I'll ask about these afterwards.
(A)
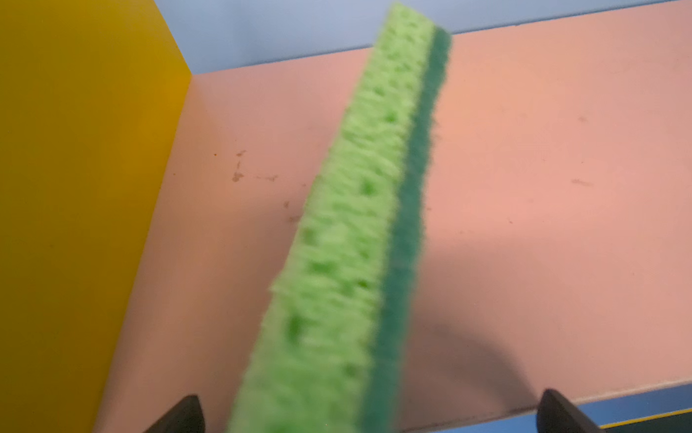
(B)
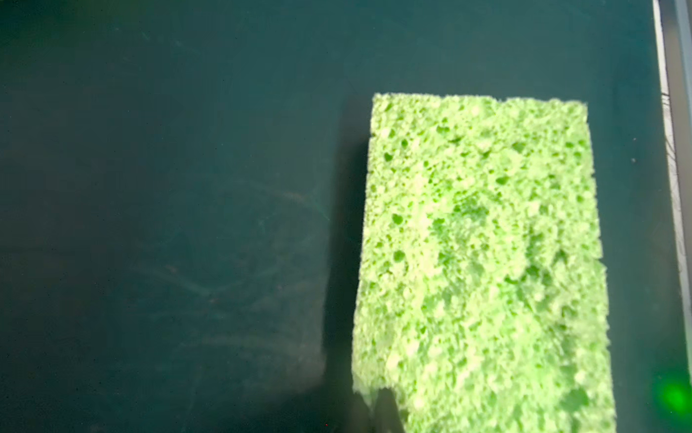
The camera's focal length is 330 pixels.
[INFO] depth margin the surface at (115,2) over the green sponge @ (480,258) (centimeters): 2.6
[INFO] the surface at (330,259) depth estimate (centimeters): 11.2
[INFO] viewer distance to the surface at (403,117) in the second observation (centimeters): 10.9
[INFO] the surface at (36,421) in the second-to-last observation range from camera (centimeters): 9.2
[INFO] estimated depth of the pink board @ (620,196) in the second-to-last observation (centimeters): 12.9
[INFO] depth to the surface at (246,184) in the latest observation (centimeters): 11.2
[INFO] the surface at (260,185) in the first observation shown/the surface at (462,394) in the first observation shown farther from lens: surface at (260,185) in the first observation shown
